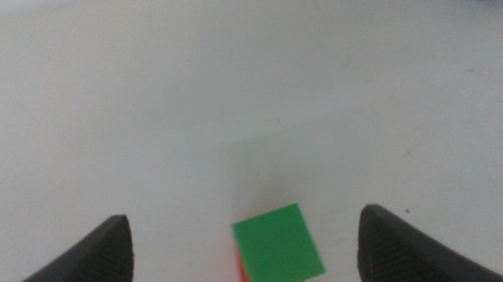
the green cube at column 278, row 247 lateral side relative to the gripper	right
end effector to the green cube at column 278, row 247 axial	9 centimetres
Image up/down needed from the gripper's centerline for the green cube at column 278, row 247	down
